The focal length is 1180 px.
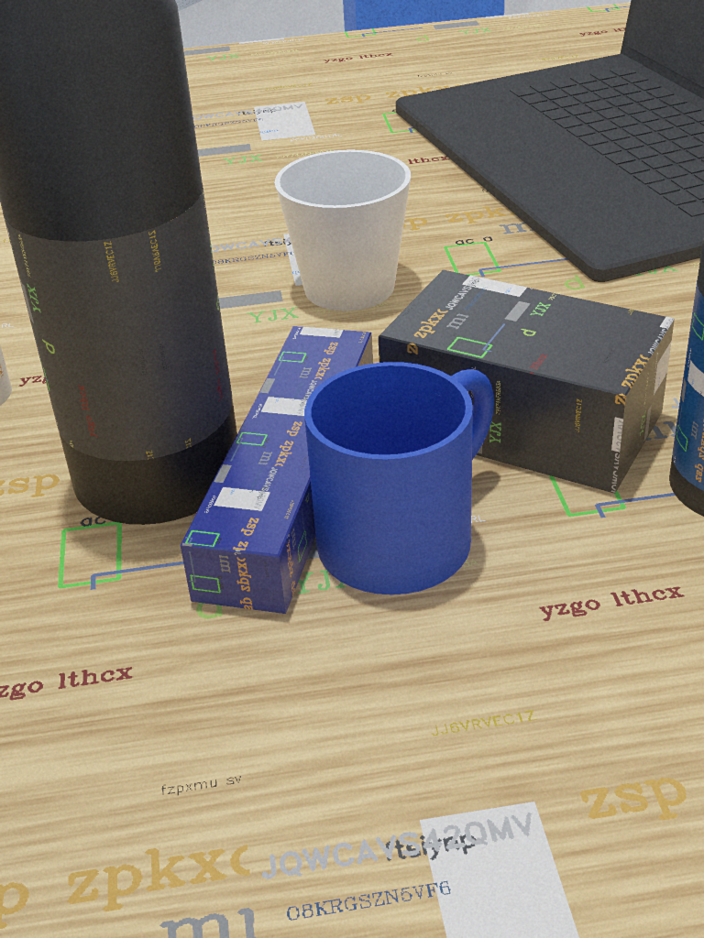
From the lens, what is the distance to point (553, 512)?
0.58m

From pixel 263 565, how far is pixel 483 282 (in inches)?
8.57

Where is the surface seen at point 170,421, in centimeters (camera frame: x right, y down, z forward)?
(-8.5, -2.2, 55.3)

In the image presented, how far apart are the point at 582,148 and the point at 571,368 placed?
0.38 meters

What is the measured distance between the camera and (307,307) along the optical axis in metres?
0.74

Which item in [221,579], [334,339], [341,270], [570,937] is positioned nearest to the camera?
[570,937]

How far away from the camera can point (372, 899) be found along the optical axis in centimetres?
41.7

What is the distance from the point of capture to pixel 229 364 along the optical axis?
2.288ft

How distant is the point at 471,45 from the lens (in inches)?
43.81

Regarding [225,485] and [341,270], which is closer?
[225,485]

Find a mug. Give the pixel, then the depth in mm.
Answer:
(395, 496), 502 mm

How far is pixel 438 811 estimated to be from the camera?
0.44m

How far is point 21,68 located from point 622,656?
337 mm

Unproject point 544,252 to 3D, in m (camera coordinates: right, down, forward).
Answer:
(0.127, -0.144, 0.785)

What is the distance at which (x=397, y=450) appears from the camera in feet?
1.89

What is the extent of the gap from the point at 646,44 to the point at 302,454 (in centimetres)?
62.8

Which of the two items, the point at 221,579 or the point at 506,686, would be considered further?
the point at 221,579

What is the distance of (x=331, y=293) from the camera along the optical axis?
28.77 inches
